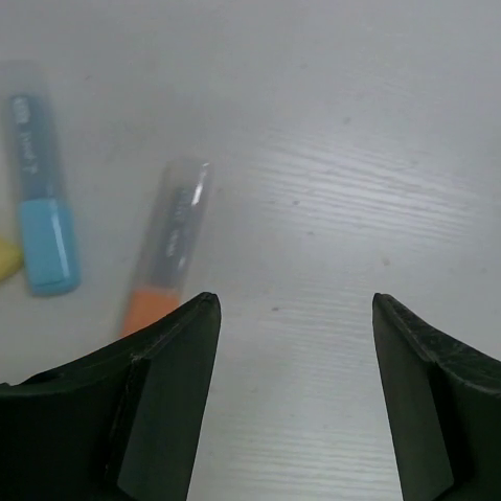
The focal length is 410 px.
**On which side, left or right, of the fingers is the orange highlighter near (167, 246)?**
The orange highlighter near (167, 246)? left.

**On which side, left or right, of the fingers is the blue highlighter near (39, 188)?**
The blue highlighter near (39, 188)? left.

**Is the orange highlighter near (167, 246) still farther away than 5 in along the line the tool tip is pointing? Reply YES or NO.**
NO

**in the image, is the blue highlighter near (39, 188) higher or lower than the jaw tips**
The blue highlighter near (39, 188) is higher in the image.

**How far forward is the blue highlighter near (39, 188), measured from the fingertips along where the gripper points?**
Roughly 74 mm.

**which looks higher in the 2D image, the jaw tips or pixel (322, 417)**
In the 2D image, the jaw tips appear higher than pixel (322, 417).

